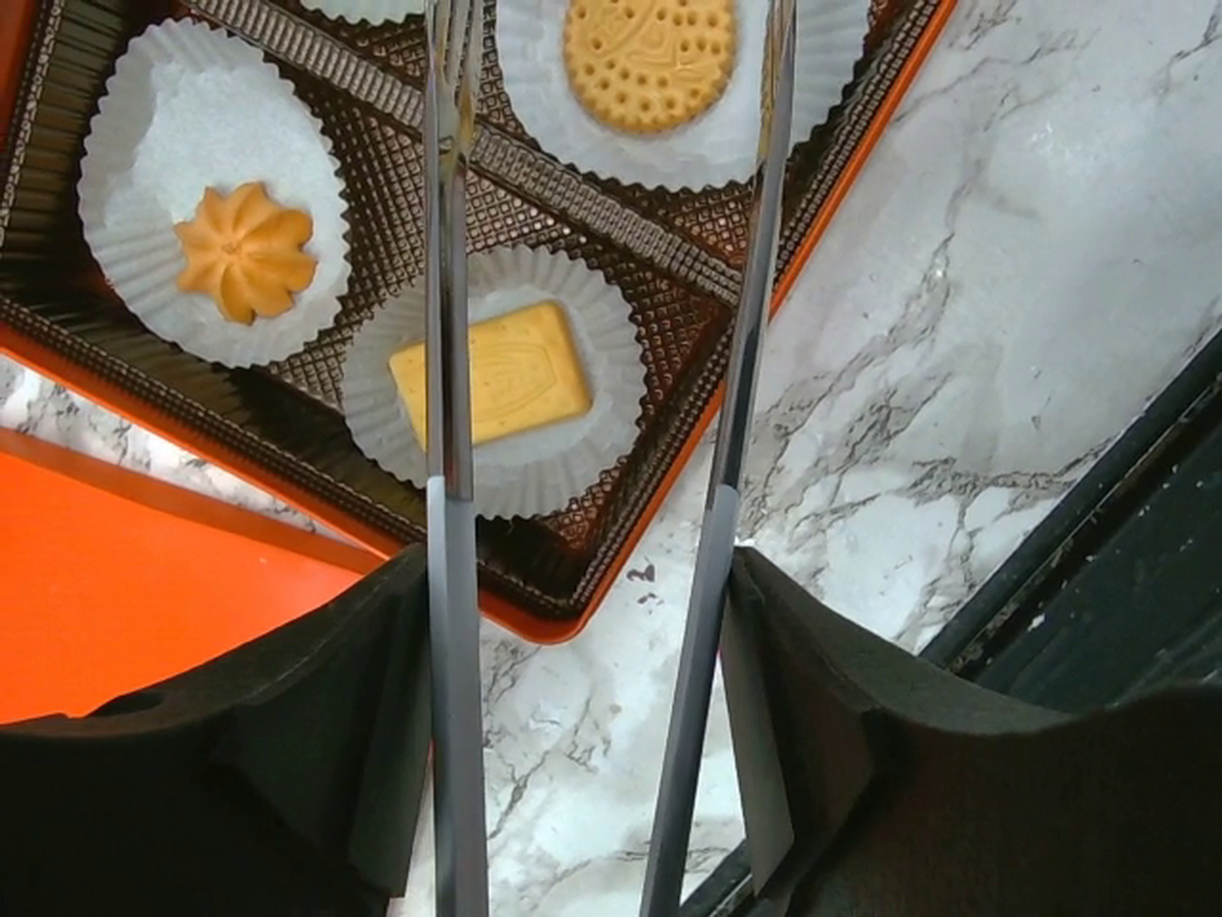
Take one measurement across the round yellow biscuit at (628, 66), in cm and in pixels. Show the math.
True size ≈ 4.6 cm
Edge pixels: (566, 66), (732, 66)
Size in pixels = 732 - 566 = 166 px
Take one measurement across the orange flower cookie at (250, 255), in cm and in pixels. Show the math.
True size ≈ 3.8 cm
Edge pixels: (193, 219), (303, 289)
Size in pixels = sqrt((303 - 193)^2 + (289 - 219)^2) = 130 px
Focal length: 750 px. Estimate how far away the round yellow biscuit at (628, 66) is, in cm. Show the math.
Distance = focal length * true size / size in pixels = 750 * 4.6 / 166 = 20.8 cm
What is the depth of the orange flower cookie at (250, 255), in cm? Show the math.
Distance = focal length * true size / size in pixels = 750 * 3.8 / 130 = 21.9 cm
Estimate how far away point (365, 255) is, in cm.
23.1
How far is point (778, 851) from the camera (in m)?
0.097
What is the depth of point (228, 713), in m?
0.067
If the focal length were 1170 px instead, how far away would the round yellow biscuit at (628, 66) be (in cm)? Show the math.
Distance = focal length * true size / size in pixels = 1170 * 4.6 / 166 = 32.4 cm
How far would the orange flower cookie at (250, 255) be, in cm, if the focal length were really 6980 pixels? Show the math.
Distance = focal length * true size / size in pixels = 6980 * 3.8 / 130 = 204.0 cm
